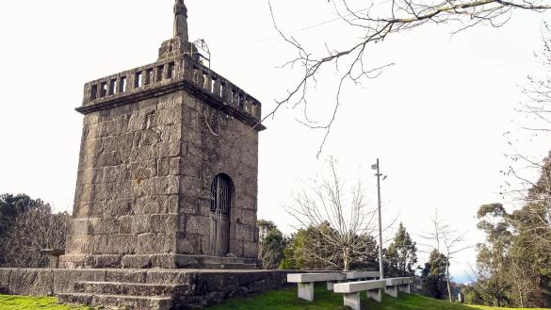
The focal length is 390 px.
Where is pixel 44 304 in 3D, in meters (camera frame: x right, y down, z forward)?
(-3.64, 2.36, 6.17)

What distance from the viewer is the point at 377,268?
1112 inches

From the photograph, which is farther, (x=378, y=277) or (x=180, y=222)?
(x=378, y=277)

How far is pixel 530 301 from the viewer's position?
26007mm

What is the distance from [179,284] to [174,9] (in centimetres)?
665

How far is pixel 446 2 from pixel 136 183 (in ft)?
22.1

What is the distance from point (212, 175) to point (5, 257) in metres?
26.8

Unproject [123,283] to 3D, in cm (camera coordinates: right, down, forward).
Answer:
(-231, 195, 595)

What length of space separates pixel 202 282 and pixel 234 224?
10.7ft

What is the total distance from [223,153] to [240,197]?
1.20 m

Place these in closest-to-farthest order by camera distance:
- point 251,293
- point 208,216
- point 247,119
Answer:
point 251,293
point 208,216
point 247,119

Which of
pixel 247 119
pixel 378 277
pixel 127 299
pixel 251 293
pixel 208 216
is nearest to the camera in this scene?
pixel 127 299

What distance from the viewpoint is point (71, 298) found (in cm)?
600

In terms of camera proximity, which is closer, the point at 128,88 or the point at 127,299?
the point at 127,299

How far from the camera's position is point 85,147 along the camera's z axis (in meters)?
9.07

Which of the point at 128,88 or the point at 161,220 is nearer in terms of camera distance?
the point at 161,220

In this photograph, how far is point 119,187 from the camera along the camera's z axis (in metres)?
8.24

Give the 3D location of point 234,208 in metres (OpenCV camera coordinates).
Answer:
(-0.95, 1.25, 9.11)

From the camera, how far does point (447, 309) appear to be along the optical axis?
747 centimetres

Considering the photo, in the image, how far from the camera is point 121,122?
872 cm

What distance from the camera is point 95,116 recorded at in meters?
9.17

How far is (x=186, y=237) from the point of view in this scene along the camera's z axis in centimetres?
738

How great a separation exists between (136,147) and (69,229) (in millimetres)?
2440
